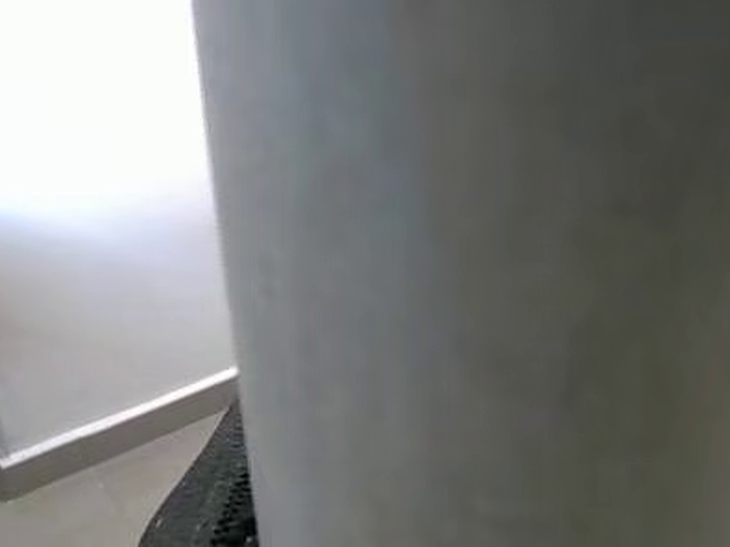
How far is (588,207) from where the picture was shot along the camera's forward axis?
0.051 metres

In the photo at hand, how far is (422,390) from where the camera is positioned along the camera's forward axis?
5.7 cm

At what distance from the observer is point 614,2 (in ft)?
0.152

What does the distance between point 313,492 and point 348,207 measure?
0.084 feet

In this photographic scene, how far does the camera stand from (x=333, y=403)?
2.40 inches

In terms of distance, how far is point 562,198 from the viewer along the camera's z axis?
0.051 meters

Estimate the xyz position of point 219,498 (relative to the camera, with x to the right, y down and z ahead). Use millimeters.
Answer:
(-14, 22, 72)

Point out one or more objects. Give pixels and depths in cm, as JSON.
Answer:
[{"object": "wide pale column", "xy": [553, 281], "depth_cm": 5.3}]

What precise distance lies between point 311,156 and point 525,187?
1.6cm

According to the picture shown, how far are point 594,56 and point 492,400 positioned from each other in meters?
0.026

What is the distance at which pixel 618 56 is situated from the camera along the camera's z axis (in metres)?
0.047

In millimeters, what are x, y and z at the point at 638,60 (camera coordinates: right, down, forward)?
(18, -14, 47)

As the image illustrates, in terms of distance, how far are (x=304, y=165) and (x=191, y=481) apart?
3.7 centimetres

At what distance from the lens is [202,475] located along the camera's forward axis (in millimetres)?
74

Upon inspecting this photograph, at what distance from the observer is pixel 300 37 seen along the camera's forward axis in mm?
53
